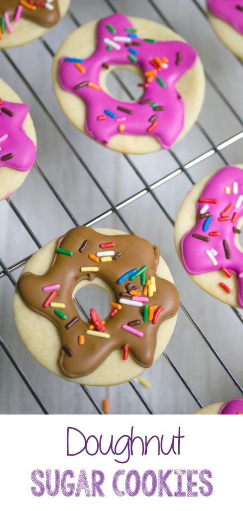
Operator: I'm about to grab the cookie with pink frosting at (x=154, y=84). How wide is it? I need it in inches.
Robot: 2.9 in.
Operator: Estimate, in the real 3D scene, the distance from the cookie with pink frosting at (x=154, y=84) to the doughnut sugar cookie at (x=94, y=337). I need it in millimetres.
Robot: 127 mm.
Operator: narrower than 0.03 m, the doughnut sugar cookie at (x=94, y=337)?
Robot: No.
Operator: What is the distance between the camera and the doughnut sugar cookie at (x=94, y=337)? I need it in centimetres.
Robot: 34.1 cm.
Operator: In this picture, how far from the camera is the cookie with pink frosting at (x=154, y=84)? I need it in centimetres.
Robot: 38.8 cm.
